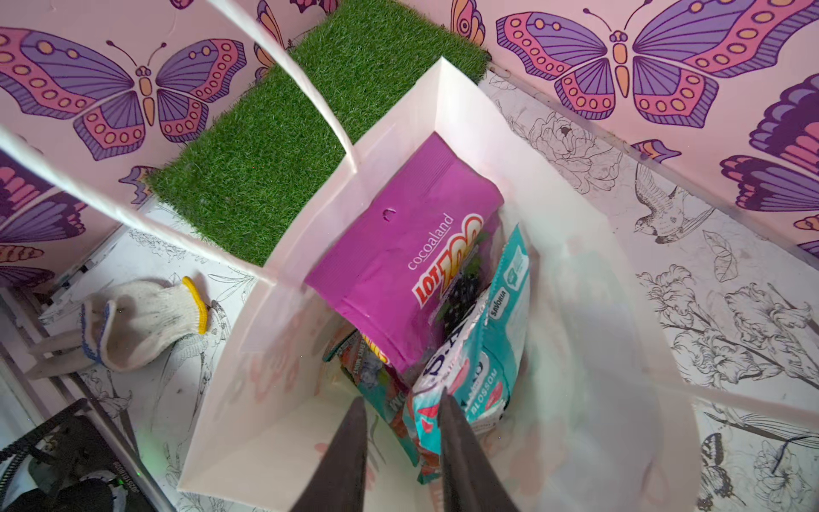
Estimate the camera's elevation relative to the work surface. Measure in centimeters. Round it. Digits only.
38
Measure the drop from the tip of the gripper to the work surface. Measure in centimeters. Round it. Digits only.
28
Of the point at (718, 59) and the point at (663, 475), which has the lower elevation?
point at (718, 59)
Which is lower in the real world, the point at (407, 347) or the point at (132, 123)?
point at (132, 123)
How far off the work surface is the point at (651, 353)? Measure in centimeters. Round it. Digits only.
25
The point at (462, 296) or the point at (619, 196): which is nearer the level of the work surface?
point at (619, 196)
